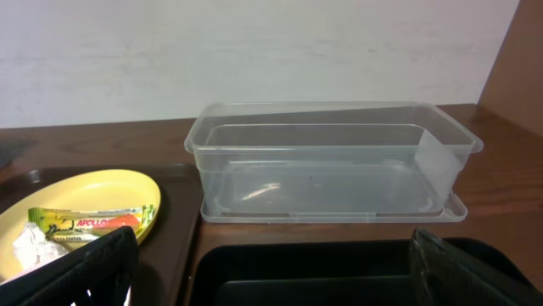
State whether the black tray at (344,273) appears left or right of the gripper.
right
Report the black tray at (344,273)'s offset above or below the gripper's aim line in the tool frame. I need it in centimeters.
down 14.4
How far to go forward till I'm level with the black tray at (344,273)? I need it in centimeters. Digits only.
12.0
